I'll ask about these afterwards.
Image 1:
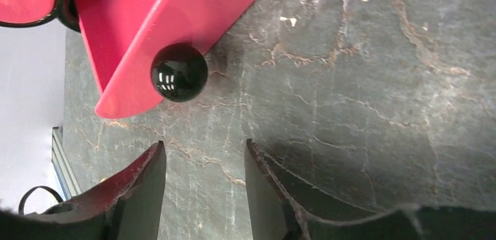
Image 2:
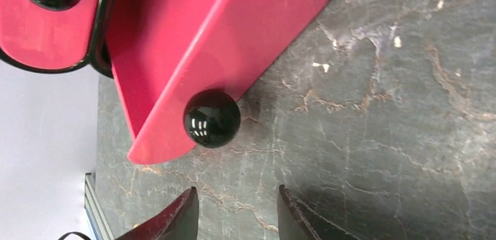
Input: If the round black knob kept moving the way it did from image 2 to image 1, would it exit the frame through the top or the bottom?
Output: the top
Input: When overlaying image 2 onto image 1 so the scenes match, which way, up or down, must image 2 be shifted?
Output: up
